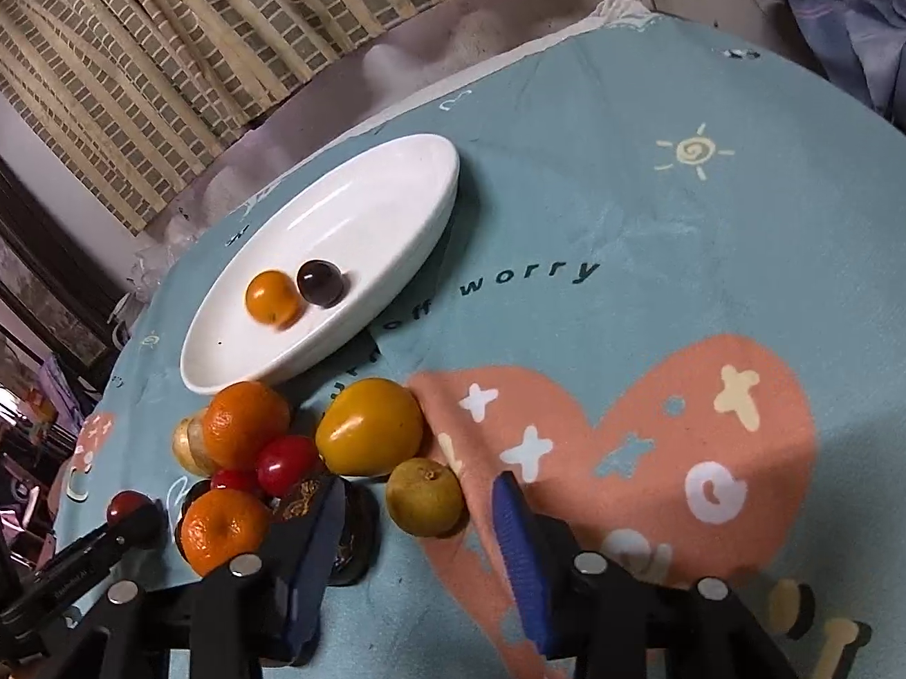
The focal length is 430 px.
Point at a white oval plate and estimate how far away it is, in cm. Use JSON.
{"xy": [375, 216], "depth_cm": 31.0}
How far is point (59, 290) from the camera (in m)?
1.152
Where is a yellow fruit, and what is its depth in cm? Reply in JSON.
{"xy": [372, 425], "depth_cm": 15.2}
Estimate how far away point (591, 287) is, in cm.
16.1
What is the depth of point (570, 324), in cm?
15.9
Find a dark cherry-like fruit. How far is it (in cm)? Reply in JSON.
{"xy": [321, 285], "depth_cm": 25.0}
